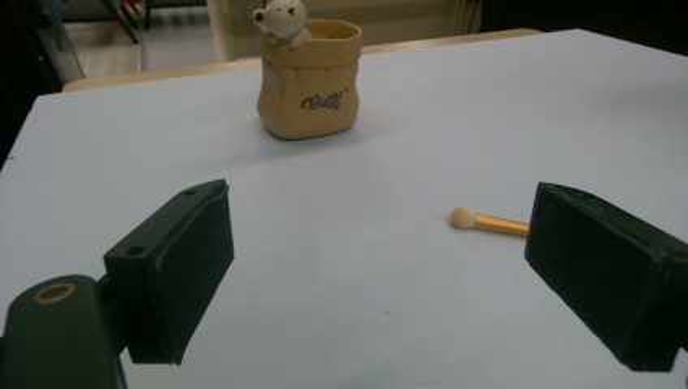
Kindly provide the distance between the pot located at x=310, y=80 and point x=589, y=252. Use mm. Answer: About 216 mm.
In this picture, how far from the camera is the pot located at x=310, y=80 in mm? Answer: About 255 mm.
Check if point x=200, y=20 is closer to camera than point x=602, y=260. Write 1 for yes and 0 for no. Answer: 0
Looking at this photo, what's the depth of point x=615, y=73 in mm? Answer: About 441 mm.
